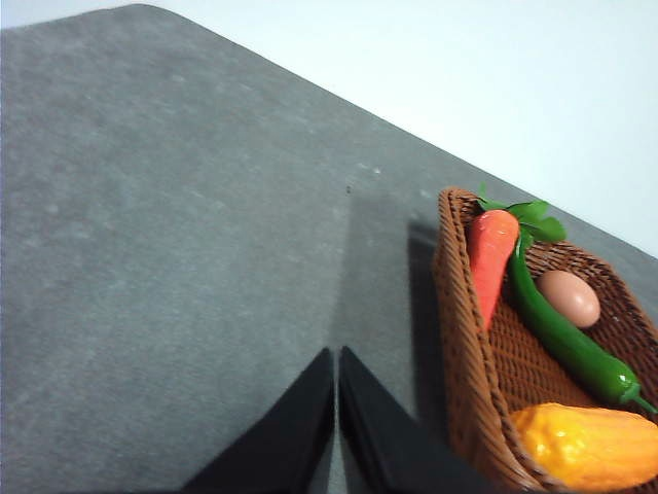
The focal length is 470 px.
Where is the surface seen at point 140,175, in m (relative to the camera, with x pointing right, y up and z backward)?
(-0.146, 0.053, -0.348)

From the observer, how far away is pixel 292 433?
0.081 metres

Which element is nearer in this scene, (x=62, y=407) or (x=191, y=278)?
(x=62, y=407)

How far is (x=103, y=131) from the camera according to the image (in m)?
0.371

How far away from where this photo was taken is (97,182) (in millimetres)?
321

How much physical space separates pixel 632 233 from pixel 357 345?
0.682 meters

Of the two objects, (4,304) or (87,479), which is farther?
(4,304)

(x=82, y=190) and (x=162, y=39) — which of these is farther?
(x=162, y=39)

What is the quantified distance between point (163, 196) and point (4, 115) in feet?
0.409

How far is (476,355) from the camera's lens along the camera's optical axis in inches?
9.68

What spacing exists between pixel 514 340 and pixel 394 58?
1.512ft

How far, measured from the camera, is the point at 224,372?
9.85 inches

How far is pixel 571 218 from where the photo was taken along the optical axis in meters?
0.751

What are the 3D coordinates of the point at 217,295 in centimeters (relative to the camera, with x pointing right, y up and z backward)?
(-7.4, -3.0, -28.9)

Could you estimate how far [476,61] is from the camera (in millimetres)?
664

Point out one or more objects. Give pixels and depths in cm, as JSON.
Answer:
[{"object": "tan egg", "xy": [568, 296], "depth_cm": 41.2}, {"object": "corn", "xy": [591, 446], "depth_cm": 23.9}, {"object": "carrot", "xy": [488, 258], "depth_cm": 37.6}, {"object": "brown wicker basket", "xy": [468, 341], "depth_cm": 25.6}, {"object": "green pepper", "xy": [565, 345], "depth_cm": 36.7}]

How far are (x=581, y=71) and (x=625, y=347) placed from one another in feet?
1.436

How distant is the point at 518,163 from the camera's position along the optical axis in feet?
2.431
